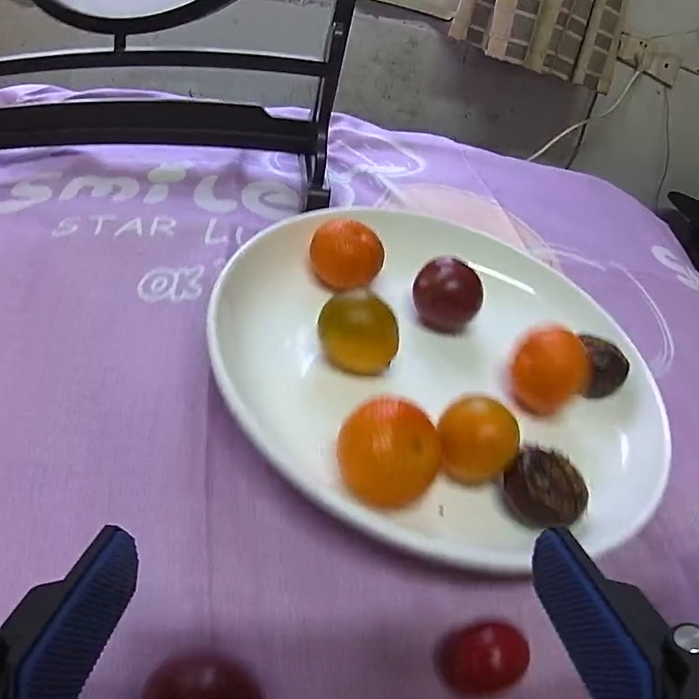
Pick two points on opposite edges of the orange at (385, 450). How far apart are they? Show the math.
Real size ~ 4.1 cm
Edges: (350, 415), (425, 490)
Size in pixels = sqrt((425 - 350)**2 + (490 - 415)**2) = 106 px
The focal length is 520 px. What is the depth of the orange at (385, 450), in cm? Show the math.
Depth = focal length * real size / size in pixels = 520 * 4.1 / 106 = 20.1 cm
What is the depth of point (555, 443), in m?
0.26
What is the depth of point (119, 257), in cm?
29.0
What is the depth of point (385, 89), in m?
0.92
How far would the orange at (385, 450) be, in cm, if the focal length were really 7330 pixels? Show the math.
Depth = focal length * real size / size in pixels = 7330 * 4.1 / 106 = 283.5 cm
